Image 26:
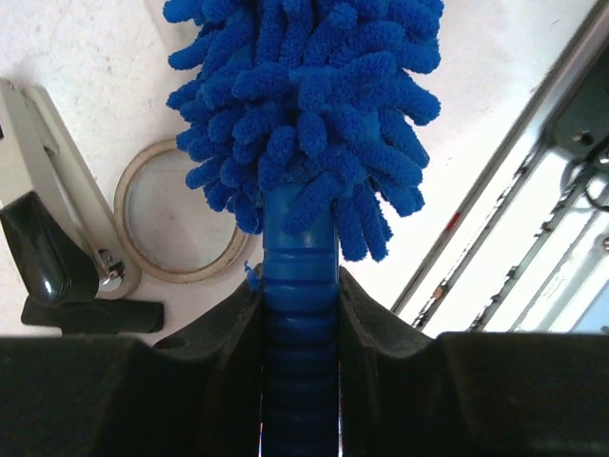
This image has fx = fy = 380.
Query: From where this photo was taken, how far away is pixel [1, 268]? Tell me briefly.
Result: Its depth is about 26.7 cm.
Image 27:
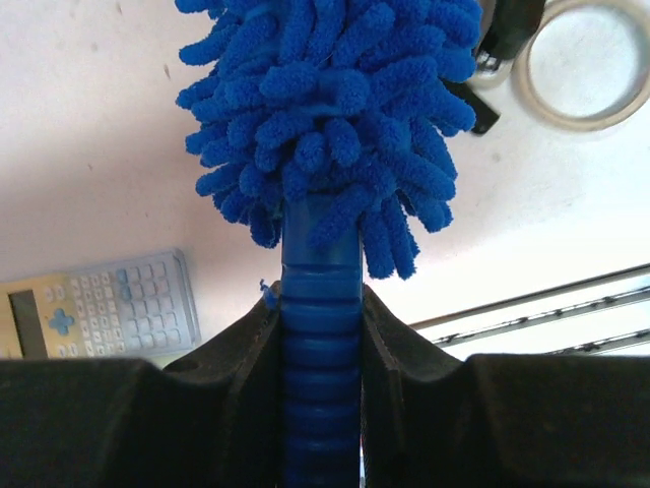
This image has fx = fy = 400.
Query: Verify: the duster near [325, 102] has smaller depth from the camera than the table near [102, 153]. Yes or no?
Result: Yes
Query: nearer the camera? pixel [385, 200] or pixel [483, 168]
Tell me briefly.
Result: Pixel [385, 200], I think.
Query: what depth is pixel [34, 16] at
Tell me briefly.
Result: Roughly 31.5 cm from the viewpoint.
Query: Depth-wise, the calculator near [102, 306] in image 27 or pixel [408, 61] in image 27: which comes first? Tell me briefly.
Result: The nearer one is pixel [408, 61] in image 27.
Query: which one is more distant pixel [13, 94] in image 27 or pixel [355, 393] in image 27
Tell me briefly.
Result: Probably pixel [13, 94] in image 27.
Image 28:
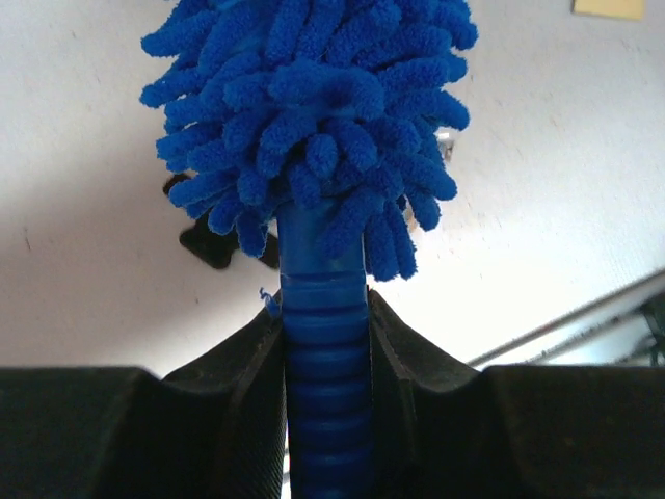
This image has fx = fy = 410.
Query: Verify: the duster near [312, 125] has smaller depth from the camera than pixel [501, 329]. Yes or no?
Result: Yes
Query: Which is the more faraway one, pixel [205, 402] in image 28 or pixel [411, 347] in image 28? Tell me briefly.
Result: My answer is pixel [411, 347] in image 28.
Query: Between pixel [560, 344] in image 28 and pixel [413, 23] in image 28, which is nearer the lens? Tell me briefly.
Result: I'd say pixel [413, 23] in image 28.
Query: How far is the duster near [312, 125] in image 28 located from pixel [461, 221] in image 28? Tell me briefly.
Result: Roughly 22.0 cm.
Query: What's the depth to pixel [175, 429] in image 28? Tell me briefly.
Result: I'd say 4.5 cm.
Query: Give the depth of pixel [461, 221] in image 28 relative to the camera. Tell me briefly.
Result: Depth: 29.5 cm.
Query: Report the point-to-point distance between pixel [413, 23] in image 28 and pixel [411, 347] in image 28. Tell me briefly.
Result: It's about 7.7 cm.
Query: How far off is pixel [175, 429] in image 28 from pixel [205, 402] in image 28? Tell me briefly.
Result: Best guess: 0.4 cm.
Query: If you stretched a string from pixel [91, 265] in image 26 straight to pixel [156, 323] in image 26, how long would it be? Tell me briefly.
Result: I get 5.8 cm.
